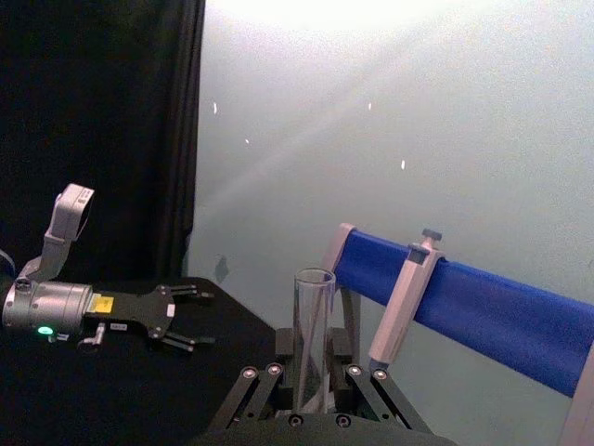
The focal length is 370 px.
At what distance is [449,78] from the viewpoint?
469mm

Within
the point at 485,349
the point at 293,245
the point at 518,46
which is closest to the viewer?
the point at 485,349

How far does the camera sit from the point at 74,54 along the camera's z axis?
2.862 ft

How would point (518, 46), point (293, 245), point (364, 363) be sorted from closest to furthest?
point (518, 46), point (364, 363), point (293, 245)

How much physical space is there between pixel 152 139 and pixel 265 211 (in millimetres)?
452

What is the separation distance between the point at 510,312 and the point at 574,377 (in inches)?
2.34

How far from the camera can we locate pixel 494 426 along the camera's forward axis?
1.379 feet

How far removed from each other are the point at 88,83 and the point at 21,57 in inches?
5.32

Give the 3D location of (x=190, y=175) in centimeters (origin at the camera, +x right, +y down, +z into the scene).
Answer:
(-30.2, -14.0, 106.2)

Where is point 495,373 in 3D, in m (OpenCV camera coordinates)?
(0.233, 0.175, 0.421)

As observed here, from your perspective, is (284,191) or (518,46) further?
(284,191)

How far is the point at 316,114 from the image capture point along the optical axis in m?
0.666

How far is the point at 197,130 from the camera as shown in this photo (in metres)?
1.056

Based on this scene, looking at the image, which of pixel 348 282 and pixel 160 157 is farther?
pixel 160 157

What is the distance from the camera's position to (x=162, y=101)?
101.0 centimetres

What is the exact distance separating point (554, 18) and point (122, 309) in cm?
57.4

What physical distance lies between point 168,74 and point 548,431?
3.541ft

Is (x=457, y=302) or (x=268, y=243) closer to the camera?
(x=457, y=302)

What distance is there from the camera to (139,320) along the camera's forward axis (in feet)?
1.395

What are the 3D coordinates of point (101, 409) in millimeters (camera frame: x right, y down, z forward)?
(-247, 238, 463)

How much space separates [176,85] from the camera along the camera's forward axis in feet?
3.336

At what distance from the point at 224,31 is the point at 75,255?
703mm

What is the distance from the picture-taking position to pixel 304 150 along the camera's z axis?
691 mm
